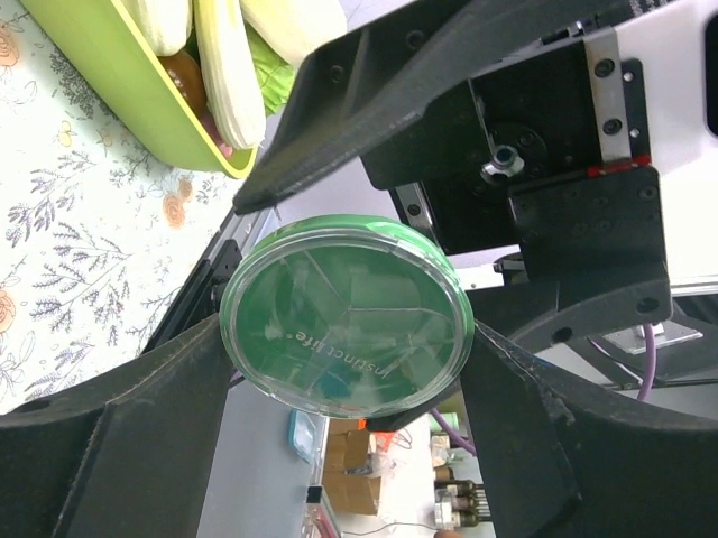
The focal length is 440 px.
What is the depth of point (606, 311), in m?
0.16
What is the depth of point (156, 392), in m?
0.09
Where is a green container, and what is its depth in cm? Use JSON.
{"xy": [348, 318], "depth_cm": 12.3}
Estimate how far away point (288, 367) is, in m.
0.13
